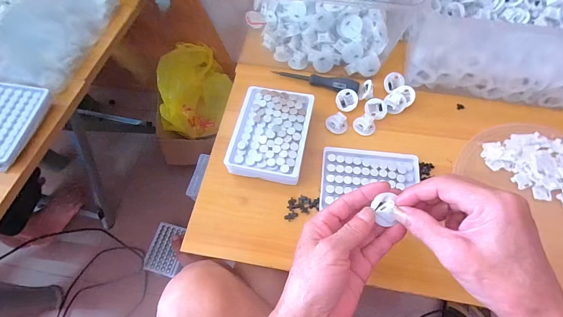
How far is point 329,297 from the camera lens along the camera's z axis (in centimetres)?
23.5

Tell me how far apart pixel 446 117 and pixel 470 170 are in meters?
0.083

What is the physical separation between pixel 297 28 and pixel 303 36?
0.056ft

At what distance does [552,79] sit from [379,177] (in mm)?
260

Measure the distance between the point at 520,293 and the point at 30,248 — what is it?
1.014 meters

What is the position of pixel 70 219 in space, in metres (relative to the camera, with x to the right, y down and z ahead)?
(-0.571, 0.165, 0.759)

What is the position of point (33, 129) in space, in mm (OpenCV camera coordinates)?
(-359, -41, 407)

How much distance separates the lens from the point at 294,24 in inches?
17.82

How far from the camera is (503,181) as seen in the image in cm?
36.9

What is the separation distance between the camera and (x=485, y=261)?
0.664 ft

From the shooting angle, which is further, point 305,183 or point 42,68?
point 42,68

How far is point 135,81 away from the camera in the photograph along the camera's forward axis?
93.7 cm

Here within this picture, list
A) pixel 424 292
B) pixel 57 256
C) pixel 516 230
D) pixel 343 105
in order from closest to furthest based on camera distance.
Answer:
pixel 516 230, pixel 424 292, pixel 343 105, pixel 57 256

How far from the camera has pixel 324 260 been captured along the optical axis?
0.788 feet

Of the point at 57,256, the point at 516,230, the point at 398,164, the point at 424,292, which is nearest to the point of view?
the point at 516,230

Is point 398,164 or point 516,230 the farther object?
point 398,164

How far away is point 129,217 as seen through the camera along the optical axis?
2.956 ft

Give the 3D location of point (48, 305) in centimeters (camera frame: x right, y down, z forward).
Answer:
(-58.3, 36.7, 70.2)

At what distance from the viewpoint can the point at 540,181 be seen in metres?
0.358

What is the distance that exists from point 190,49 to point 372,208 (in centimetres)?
67.5

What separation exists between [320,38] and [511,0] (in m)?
0.304

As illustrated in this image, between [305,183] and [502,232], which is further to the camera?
[305,183]

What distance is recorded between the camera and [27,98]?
41.3cm
